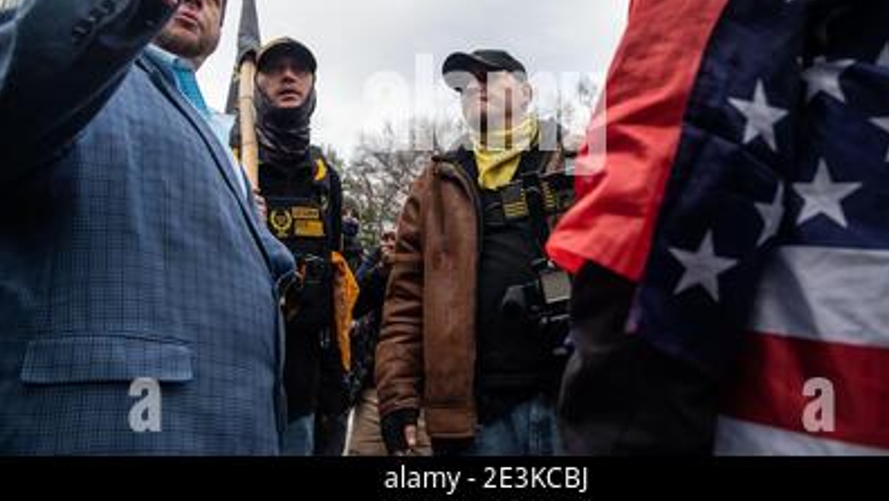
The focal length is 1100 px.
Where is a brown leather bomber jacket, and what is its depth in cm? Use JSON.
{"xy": [436, 299], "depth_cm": 289.7}
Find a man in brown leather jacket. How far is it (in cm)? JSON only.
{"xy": [477, 281], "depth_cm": 290.0}
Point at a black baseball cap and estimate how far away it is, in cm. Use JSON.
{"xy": [479, 66], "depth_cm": 330.4}
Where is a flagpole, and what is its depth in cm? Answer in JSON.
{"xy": [245, 88], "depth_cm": 376.5}
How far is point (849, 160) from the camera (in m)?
1.519
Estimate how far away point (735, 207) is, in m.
1.513
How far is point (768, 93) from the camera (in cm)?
153.2
